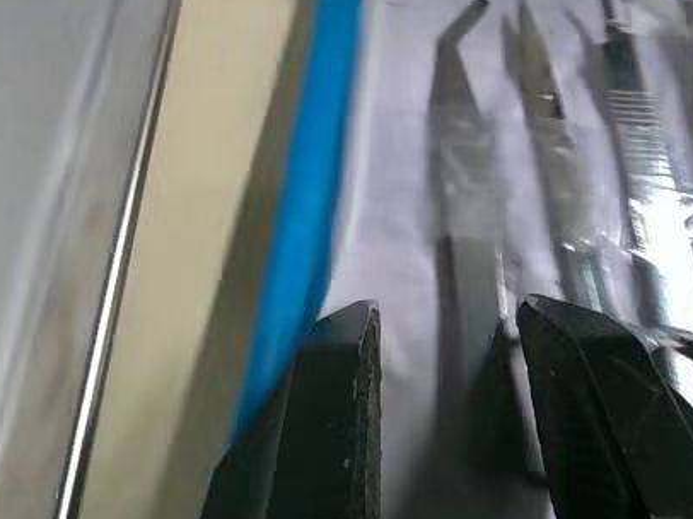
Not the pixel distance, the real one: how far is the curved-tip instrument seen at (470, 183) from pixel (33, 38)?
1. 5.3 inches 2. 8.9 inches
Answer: 1
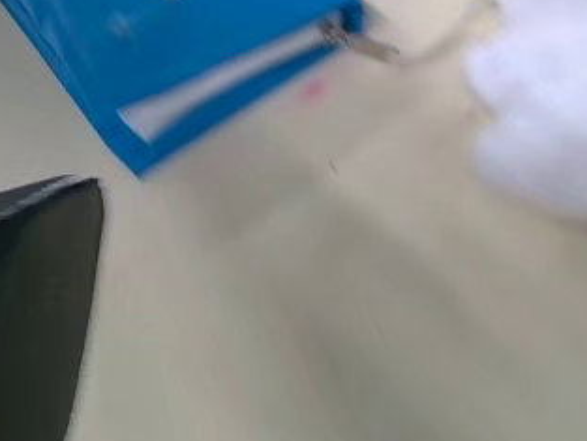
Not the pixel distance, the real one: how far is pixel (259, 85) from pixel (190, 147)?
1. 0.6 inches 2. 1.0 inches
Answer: 2
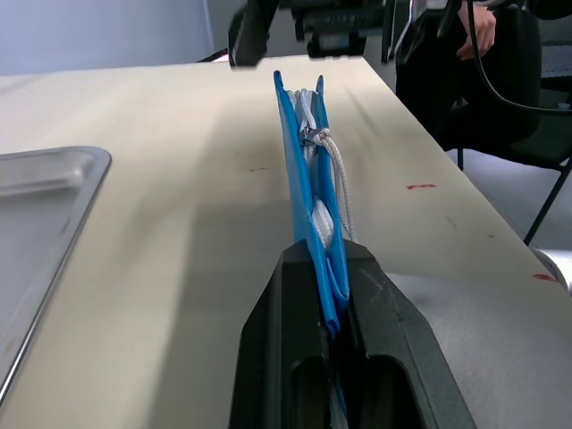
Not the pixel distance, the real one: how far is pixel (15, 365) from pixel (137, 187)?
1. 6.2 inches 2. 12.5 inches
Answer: 1
